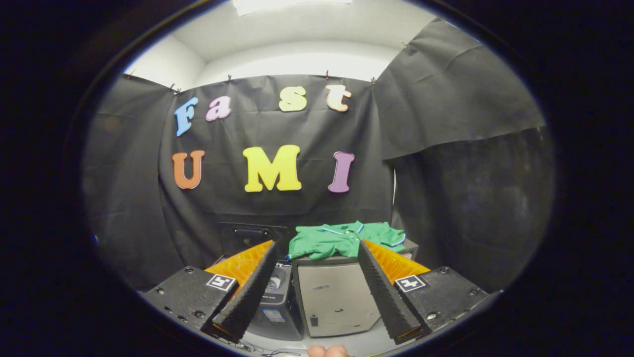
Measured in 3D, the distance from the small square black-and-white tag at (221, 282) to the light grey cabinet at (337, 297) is 531 mm.
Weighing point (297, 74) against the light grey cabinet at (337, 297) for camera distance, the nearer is the light grey cabinet at (337, 297).
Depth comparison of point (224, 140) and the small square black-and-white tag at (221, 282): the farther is point (224, 140).
